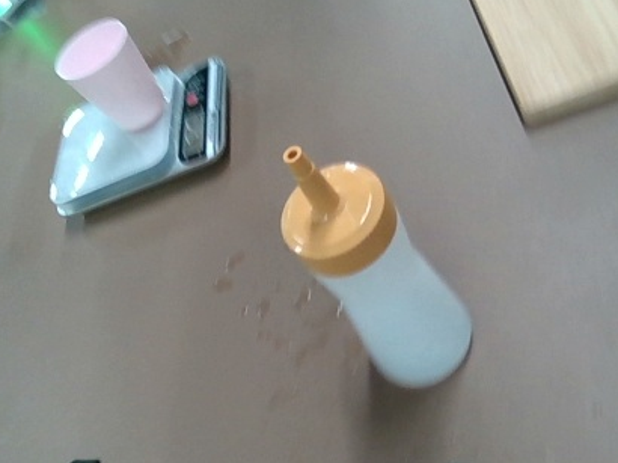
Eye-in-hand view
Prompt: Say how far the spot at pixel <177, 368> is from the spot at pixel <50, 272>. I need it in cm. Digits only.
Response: 21.9

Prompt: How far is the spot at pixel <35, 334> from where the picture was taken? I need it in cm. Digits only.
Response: 55.9

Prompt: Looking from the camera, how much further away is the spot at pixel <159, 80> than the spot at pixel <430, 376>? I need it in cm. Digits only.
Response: 28.0

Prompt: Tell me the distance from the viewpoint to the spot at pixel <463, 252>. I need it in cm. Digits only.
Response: 41.3

